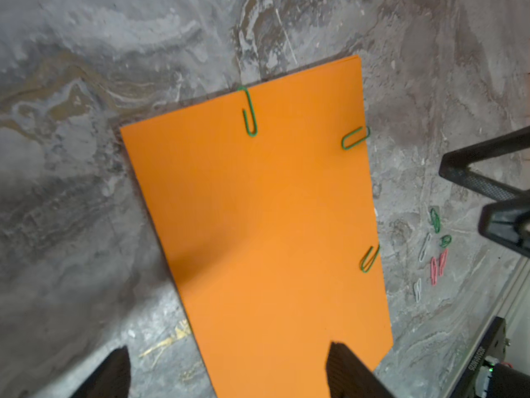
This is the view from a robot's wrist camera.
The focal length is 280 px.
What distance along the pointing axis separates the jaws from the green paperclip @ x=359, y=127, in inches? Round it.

Approximately 5 inches

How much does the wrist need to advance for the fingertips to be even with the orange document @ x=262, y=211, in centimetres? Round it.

Approximately 6 centimetres

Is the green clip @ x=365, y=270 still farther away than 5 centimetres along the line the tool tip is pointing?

Yes

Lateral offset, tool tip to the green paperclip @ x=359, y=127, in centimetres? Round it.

8 centimetres right

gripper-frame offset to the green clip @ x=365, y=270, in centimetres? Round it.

10 centimetres right, 4 centimetres down and 9 centimetres forward

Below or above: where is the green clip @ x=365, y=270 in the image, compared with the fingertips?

Above

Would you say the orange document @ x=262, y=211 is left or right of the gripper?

Right

